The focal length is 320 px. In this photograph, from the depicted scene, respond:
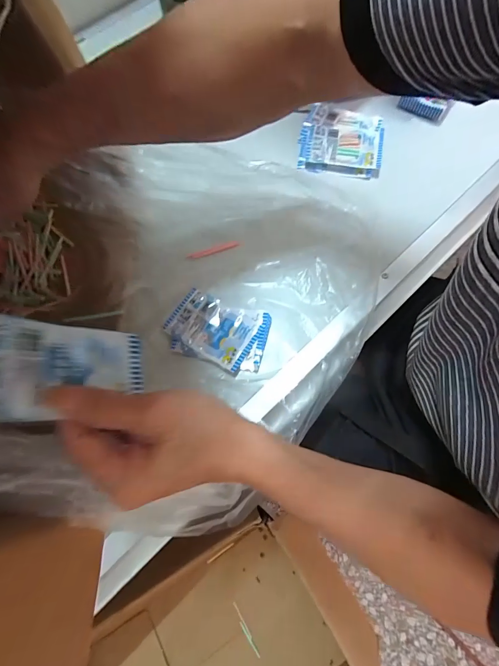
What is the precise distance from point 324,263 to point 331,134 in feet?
0.69

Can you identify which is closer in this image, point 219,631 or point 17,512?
point 17,512

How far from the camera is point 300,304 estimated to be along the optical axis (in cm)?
38.5

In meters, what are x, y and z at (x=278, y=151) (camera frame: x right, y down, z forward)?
(0.046, -0.285, 0.513)

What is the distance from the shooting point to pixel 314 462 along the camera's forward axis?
0.23 meters

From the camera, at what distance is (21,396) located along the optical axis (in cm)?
18.3

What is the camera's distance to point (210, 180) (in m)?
0.39

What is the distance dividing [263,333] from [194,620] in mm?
638

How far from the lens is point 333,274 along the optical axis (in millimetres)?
391

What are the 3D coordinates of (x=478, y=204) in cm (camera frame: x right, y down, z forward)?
(30.3, -16.9, 42.3)

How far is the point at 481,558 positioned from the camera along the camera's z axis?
8.53 inches

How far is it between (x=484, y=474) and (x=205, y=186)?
40.8 cm

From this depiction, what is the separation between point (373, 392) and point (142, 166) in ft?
1.34

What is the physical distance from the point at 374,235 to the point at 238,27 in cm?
26.5

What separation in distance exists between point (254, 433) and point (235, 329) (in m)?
0.18

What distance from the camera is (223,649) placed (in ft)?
1.92

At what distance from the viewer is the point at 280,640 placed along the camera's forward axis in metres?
0.64

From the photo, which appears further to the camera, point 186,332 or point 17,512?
point 186,332

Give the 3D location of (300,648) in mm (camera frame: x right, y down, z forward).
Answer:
(110, 670, 647)

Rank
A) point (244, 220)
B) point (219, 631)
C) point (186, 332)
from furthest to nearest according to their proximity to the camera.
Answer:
1. point (219, 631)
2. point (244, 220)
3. point (186, 332)

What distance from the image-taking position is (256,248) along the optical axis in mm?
415

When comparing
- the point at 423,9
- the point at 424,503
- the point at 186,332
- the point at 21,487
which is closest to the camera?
the point at 423,9

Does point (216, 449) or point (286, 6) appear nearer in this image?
point (216, 449)
